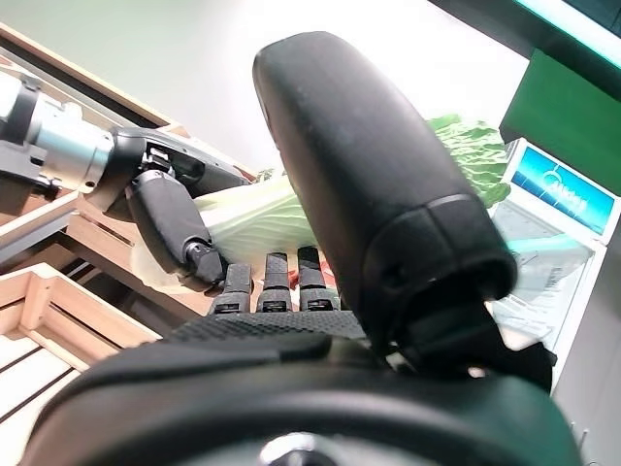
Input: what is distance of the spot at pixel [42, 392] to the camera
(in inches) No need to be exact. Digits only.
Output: 19
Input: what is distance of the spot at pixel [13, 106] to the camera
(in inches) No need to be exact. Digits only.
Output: 7
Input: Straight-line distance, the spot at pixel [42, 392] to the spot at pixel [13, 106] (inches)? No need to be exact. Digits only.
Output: 21
